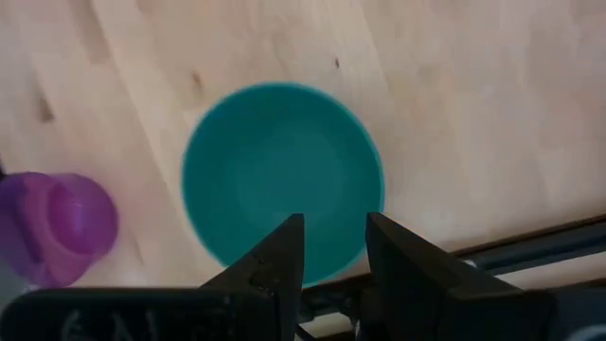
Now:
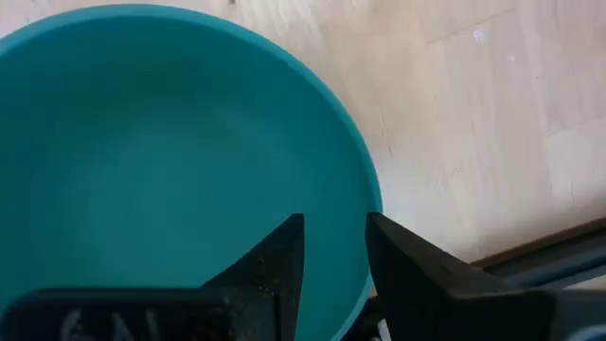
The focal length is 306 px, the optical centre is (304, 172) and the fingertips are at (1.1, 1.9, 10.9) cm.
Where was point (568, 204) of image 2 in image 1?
[561, 208]
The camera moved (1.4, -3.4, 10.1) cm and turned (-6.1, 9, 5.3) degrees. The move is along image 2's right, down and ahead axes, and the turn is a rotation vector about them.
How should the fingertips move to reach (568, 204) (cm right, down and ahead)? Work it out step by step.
Match in image 1: (561, 208)
Lens distortion: small
With the camera's turn undone = (561, 208) rotated by (6.1, -9, -5.3) degrees = (488, 154)
Shift in x = 488 - 568 = -80 px
Pixels from centre = 488 - 304 = 184 px
Depth = (focal length * move right - pixels from centre * move ahead) / shift = (306 * 1.4 - 184 * 10.1) / (-80) = (428.4 - 1858.4) / (-80) = -1430 / (-80) = 17.9 cm
Right of the camera ≈ 15.7 cm
Down from the camera ≈ 1.9 cm
Offset = (right, down, depth) - fingertips = (15.7, 1.9, 17.9) - (1.1, 1.9, 10.9) = (14.6, 0.0, 7.0) cm
Between the fingers? no
